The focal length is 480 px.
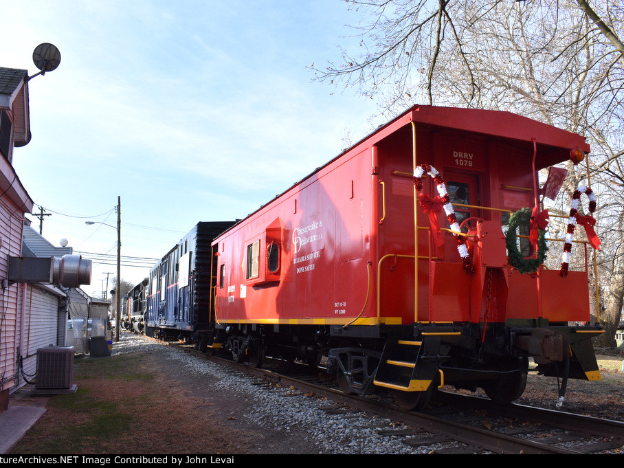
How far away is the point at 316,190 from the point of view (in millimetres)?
7712

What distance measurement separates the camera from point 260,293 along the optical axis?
383 inches

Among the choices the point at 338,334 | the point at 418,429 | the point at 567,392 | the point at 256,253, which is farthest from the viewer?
the point at 256,253

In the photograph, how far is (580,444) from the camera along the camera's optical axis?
4814mm

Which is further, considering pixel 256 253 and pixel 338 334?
pixel 256 253

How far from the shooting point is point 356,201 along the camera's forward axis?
21.1 ft

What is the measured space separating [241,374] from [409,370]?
609cm

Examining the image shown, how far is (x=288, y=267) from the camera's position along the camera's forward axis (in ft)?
27.8

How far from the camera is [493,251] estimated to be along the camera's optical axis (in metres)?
5.47

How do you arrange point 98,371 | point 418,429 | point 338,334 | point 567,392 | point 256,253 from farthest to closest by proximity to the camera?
point 98,371 → point 256,253 → point 567,392 → point 338,334 → point 418,429

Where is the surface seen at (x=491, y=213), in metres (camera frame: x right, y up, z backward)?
(2.45, 0.28, -6.51)

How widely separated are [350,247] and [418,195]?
136cm

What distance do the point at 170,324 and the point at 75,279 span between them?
35.0ft

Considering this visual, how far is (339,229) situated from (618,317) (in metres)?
17.1

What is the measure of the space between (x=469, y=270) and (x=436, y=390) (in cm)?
292

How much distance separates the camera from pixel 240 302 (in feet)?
36.1

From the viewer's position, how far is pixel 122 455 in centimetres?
488

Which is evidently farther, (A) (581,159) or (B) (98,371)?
(B) (98,371)

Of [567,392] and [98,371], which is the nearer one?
[567,392]

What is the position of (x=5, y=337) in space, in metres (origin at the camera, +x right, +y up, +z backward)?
(-5.05, -1.71, -8.06)

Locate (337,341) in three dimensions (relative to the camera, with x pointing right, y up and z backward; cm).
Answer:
(39, -166, -740)

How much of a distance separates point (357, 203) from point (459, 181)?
1468 mm

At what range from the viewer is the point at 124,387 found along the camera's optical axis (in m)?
9.43
